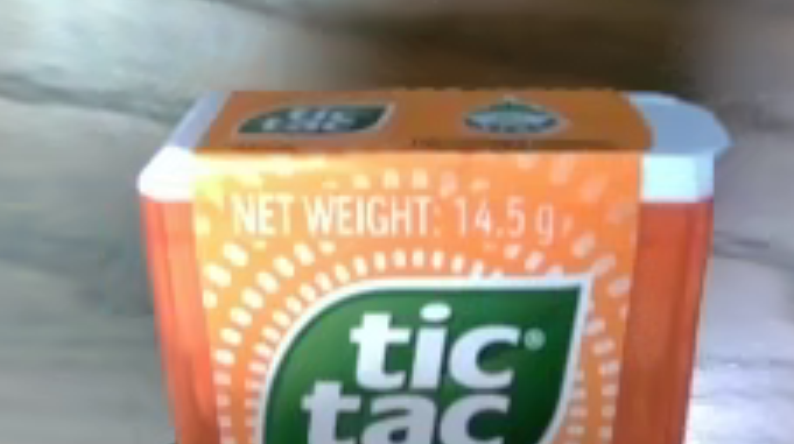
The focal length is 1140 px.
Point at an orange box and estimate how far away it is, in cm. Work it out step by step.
Position in the image: (428, 246)
Edges: (176, 412), (683, 412)
Apparent size = 683 - 176 = 507 px
True size ≈ 3.2 cm
Depth = focal length · true size / apparent size = 1140 · 3.2 / 507 = 7.2 cm
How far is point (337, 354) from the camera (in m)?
0.07
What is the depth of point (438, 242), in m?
0.07
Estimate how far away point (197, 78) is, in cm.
12.1
